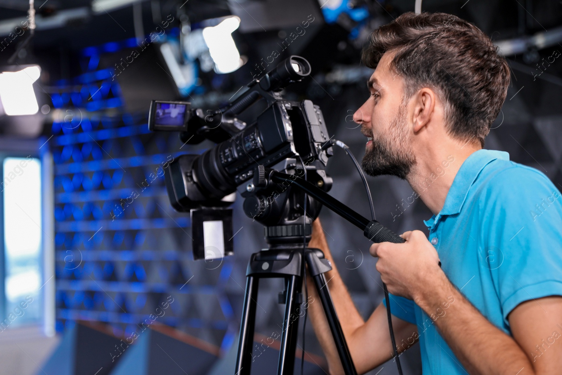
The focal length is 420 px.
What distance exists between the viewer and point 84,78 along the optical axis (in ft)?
12.2

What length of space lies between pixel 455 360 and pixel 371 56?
2.49ft

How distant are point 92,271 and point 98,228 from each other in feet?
1.31

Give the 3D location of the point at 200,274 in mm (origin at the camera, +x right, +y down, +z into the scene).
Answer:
(-631, 677, 3244)

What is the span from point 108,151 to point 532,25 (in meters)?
3.19

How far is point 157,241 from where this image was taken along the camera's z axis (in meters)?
3.41

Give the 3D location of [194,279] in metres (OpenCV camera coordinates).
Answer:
(-0.68, 0.72, 3.26)

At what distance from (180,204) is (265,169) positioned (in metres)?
0.31

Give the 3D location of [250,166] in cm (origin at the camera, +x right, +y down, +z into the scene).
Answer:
(-8, -5, 106)

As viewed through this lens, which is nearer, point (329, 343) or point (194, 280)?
point (329, 343)

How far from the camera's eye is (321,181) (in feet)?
3.42

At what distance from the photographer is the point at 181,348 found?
2.12m

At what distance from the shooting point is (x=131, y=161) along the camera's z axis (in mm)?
3486

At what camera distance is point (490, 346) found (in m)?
0.66

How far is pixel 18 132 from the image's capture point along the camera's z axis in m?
3.06

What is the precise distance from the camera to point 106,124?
363cm

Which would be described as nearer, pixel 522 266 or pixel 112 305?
pixel 522 266

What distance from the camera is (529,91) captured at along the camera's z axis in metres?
2.09

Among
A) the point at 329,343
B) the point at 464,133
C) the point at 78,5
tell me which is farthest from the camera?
the point at 78,5

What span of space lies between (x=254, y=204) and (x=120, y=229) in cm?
293

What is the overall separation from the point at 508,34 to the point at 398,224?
1.13m

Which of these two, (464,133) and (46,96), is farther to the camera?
(46,96)

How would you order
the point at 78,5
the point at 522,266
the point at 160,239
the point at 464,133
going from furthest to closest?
the point at 160,239 → the point at 78,5 → the point at 464,133 → the point at 522,266
